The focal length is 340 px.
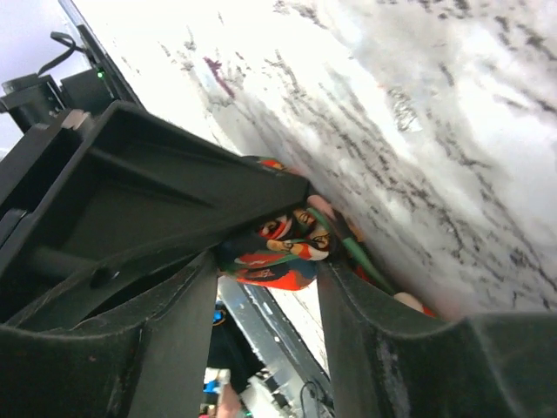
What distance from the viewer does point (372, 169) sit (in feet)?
0.34

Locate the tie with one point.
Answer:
(277, 248)

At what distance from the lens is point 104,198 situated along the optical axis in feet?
0.40

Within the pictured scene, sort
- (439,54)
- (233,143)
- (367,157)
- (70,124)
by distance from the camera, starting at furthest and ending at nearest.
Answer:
(233,143), (70,124), (367,157), (439,54)

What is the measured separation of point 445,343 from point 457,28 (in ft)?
0.18

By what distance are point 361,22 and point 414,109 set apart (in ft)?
0.08

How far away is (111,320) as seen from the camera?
76 millimetres

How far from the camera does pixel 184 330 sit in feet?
0.31

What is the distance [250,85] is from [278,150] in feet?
0.10

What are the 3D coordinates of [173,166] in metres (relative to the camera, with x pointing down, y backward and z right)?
(-0.017, -0.135, -0.042)

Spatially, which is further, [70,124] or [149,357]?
[70,124]

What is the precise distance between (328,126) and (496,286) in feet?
0.22

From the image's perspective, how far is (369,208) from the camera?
0.380 ft

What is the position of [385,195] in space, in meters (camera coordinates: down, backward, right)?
(-0.005, -0.105, 0.032)

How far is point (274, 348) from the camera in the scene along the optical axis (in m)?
0.52

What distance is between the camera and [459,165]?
3.03 inches

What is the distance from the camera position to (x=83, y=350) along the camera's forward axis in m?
0.05
